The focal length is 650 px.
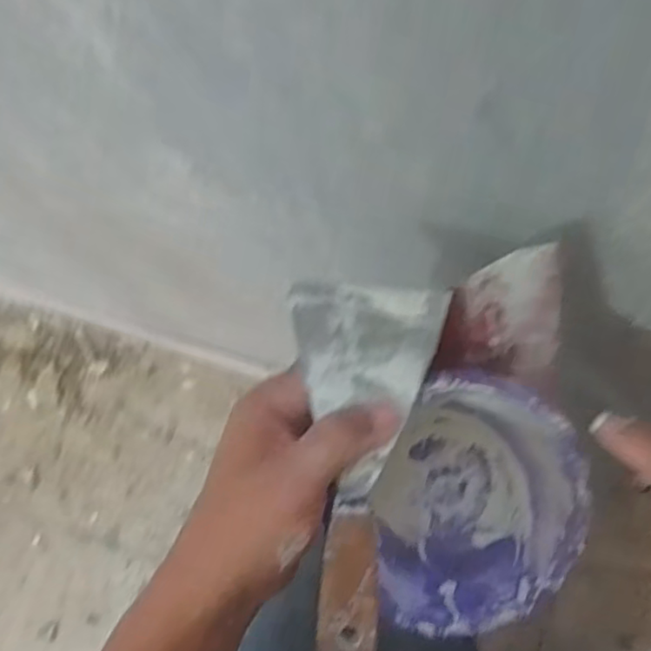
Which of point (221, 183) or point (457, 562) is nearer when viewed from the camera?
point (457, 562)

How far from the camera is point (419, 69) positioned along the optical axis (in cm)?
28.4

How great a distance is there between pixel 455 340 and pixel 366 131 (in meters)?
0.104

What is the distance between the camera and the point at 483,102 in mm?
285

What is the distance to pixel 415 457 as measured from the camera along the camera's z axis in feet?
1.159

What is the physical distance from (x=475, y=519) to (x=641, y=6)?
0.252m

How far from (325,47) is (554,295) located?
0.466 ft

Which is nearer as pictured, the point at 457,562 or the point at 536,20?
the point at 536,20

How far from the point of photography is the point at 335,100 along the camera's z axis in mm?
322

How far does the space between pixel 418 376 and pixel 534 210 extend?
102 mm

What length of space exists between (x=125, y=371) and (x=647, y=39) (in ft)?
2.650

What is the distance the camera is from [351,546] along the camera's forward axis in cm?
28.0

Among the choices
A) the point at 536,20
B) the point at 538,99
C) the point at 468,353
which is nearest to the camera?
the point at 536,20

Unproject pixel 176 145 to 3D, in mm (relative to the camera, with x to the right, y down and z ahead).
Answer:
(-76, -95, 425)

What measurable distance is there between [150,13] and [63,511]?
69.4cm

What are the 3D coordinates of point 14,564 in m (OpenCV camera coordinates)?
(-0.362, 0.295, 0.845)

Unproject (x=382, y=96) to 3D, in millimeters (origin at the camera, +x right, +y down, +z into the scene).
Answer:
(29, -95, 306)

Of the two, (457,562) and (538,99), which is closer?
(538,99)

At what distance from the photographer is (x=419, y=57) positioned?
0.279 m

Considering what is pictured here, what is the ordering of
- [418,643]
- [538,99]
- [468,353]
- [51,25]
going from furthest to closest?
1. [418,643]
2. [51,25]
3. [468,353]
4. [538,99]

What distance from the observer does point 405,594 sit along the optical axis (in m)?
0.312

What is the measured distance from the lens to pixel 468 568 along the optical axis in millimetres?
342

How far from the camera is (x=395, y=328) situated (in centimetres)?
30.5
